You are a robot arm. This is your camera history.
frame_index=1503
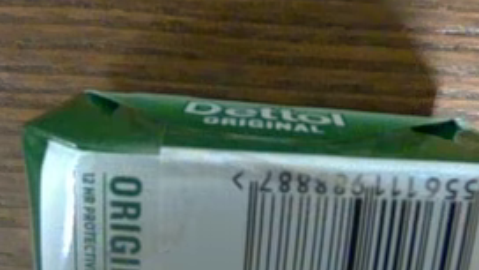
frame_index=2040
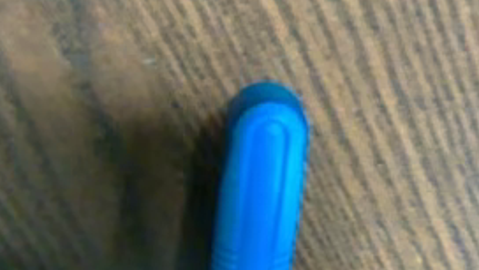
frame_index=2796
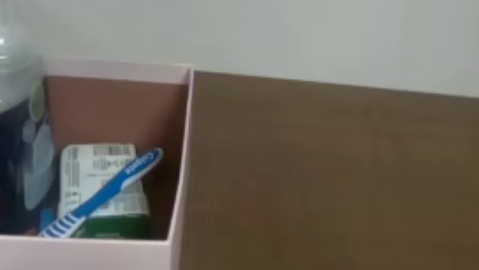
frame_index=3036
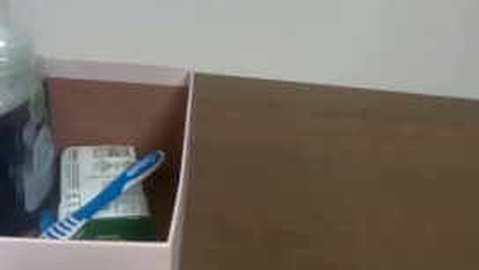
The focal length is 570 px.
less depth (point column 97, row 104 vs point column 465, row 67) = Point column 97, row 104.
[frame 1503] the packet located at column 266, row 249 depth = 6.2 cm.
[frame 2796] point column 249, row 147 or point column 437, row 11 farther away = Point column 437, row 11.
